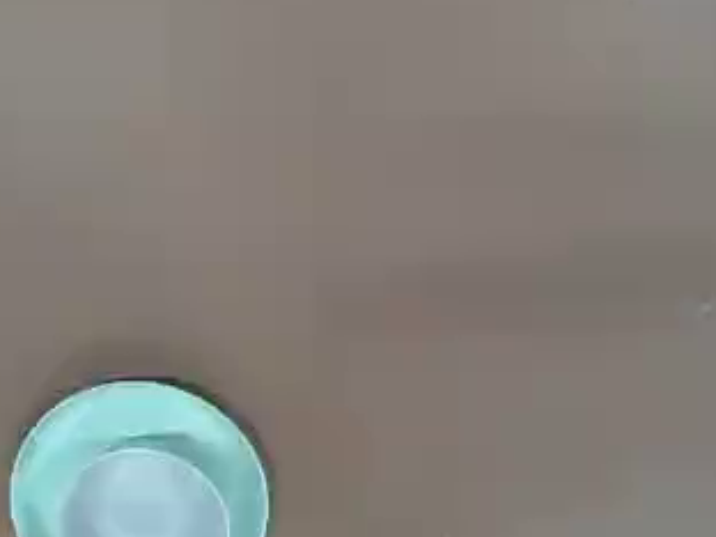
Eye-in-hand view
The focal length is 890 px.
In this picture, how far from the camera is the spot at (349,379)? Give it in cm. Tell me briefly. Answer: From the lens, the spot at (349,379) is about 63.9cm away.
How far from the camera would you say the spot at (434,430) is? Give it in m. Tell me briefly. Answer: The camera is separated from the spot at (434,430) by 0.653m.
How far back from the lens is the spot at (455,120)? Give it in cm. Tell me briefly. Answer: Looking through the camera, the spot at (455,120) is about 60.9cm away.
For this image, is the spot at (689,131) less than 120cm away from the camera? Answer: Yes.
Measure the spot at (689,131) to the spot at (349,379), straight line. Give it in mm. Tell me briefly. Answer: distance from the spot at (689,131) to the spot at (349,379) is roughly 283mm
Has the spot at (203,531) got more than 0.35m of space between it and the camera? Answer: Yes.
